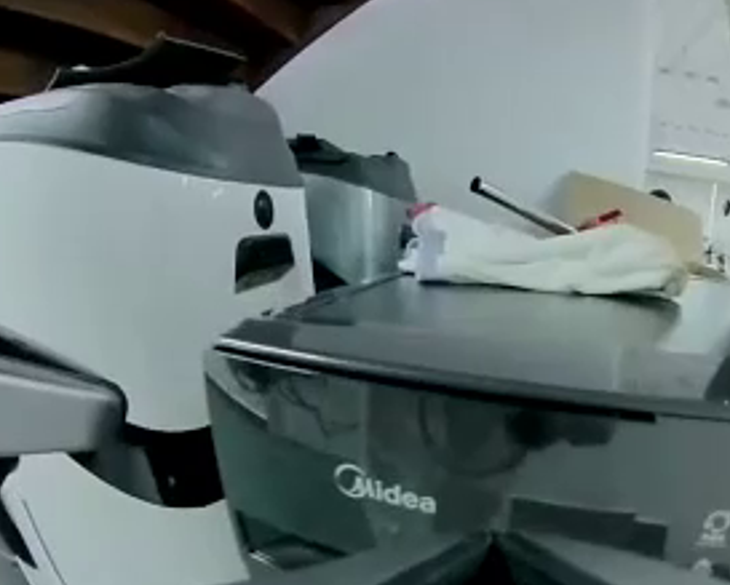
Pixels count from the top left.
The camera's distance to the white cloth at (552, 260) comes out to 14.1 in.
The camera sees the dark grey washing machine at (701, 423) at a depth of 4.1 in.
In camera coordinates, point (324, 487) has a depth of 6.9 in.
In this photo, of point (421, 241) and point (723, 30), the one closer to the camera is point (421, 241).
